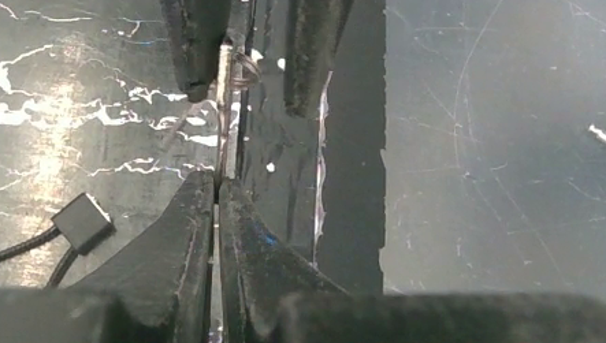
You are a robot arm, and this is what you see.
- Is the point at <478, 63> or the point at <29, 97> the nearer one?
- The point at <29, 97>
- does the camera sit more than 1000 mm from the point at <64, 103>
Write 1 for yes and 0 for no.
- 0
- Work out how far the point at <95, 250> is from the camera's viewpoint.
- 427 mm
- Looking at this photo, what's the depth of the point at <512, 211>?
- 521 mm
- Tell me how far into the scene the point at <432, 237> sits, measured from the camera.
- 498 mm
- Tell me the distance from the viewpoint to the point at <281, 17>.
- 508 mm
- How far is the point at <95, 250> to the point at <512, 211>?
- 339 mm
